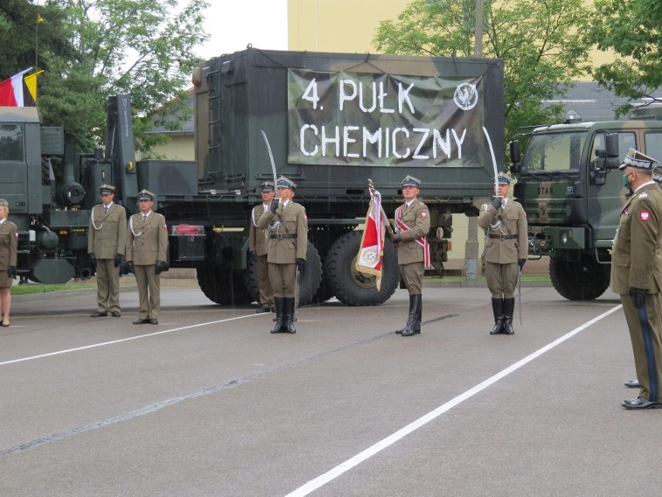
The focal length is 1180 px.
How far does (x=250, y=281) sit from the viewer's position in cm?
1830

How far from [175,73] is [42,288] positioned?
49.3 feet

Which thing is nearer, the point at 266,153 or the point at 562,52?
the point at 266,153

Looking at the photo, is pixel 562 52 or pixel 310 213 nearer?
pixel 310 213

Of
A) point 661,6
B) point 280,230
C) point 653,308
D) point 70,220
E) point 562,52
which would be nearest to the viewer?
point 653,308

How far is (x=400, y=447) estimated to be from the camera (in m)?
7.25

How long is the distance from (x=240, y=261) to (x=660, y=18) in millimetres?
13322

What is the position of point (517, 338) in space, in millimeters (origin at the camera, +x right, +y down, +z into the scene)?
(2146, 1033, 13638)

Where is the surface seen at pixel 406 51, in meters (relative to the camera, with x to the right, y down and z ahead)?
(2.08, -5.45, 32.71)

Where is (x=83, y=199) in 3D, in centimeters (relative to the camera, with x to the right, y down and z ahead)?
(-383, -77, 1836)

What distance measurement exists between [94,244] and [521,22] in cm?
1768

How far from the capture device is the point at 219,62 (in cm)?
1885

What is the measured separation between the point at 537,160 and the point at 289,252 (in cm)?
668

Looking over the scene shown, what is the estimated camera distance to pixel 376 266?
16.1 meters

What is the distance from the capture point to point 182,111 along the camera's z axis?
39.2 metres

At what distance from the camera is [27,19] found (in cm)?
2437

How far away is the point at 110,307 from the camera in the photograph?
1758 cm

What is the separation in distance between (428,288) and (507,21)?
28.8 feet

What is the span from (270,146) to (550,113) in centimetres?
1508

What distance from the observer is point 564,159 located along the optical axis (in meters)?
19.5

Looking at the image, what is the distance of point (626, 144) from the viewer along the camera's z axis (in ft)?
63.3

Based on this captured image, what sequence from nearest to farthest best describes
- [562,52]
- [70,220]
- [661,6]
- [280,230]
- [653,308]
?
[653,308] < [280,230] < [70,220] < [661,6] < [562,52]
